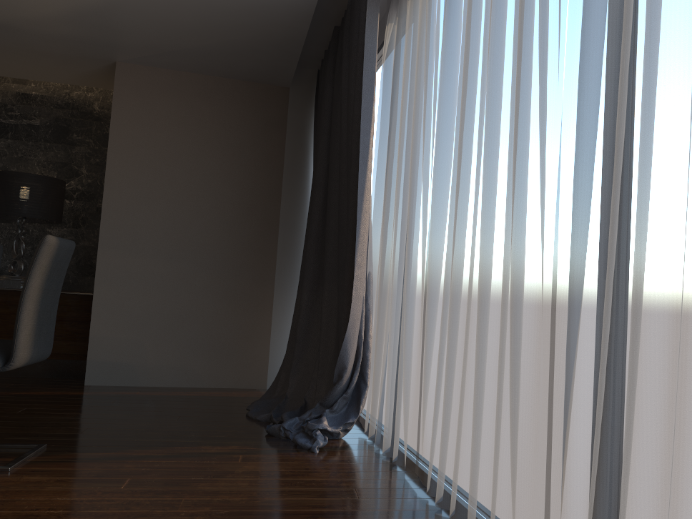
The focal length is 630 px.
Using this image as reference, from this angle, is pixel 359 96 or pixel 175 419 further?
pixel 175 419

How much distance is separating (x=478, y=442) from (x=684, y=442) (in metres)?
0.95

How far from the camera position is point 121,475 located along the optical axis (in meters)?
2.69

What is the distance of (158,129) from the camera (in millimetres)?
5130

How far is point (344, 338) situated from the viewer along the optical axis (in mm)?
3394

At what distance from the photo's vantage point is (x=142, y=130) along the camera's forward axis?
5.11 metres

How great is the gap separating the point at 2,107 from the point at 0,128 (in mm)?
188

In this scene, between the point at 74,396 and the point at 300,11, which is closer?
the point at 300,11

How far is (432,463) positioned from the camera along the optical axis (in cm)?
248

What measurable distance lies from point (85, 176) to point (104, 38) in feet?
5.50

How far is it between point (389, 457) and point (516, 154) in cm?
184

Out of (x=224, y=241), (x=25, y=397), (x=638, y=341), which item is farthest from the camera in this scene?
(x=224, y=241)

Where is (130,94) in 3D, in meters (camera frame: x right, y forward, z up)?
(-1.67, 5.10, 1.29)

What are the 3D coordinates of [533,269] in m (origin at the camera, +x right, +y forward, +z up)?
(0.55, 1.82, -0.03)

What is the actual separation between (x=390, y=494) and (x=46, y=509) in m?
1.23

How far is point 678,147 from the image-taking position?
125 cm

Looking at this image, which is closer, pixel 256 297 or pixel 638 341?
pixel 638 341

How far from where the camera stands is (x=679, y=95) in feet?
4.12

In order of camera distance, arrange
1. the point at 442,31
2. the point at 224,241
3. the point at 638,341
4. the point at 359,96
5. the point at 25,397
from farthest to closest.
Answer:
the point at 224,241 → the point at 25,397 → the point at 359,96 → the point at 442,31 → the point at 638,341

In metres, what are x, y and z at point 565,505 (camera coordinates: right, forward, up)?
(0.54, 1.51, -0.60)

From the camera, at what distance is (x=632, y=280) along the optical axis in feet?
4.55

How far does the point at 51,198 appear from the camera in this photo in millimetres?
5478

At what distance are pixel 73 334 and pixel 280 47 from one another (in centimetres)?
277
